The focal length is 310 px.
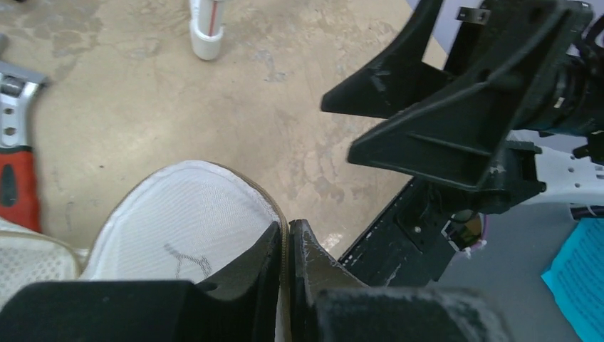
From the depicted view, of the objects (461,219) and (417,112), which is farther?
(461,219)

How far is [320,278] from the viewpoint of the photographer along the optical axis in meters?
0.082

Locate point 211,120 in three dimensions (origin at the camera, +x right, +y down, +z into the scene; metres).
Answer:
(-0.120, -0.067, 0.383)

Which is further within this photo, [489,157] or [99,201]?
[99,201]

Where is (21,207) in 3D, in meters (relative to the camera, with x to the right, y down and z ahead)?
(-0.261, 0.031, 0.277)

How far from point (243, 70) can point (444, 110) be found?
31.7 cm

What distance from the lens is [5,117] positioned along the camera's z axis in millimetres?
294

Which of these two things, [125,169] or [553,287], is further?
[553,287]

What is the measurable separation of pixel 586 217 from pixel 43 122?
2.939ft

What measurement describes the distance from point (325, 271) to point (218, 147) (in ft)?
1.044

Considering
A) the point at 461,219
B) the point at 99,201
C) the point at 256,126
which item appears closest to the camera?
the point at 99,201

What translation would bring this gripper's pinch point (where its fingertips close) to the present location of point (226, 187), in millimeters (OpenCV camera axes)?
(-35, -18, 13)

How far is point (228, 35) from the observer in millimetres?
425

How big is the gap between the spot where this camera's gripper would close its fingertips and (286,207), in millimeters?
246

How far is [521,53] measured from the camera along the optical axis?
0.146 meters

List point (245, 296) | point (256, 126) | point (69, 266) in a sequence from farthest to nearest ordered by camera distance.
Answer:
point (256, 126)
point (69, 266)
point (245, 296)

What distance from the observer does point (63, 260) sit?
0.255 m

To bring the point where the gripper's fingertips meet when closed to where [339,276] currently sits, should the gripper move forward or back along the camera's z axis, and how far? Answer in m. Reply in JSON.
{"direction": "back", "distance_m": 0.065}

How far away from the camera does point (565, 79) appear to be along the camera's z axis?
0.198 metres

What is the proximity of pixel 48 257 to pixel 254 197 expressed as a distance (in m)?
0.212

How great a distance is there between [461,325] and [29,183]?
0.377 metres

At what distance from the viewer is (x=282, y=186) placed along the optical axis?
1.305 feet

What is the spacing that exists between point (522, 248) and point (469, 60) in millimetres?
479

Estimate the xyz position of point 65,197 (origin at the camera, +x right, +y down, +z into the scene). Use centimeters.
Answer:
(-24.2, 2.4, 30.4)

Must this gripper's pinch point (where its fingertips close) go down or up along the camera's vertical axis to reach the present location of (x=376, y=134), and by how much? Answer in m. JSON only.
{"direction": "up", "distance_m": 0.047}

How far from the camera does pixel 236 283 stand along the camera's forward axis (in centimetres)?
7.7

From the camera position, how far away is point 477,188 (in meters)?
0.181
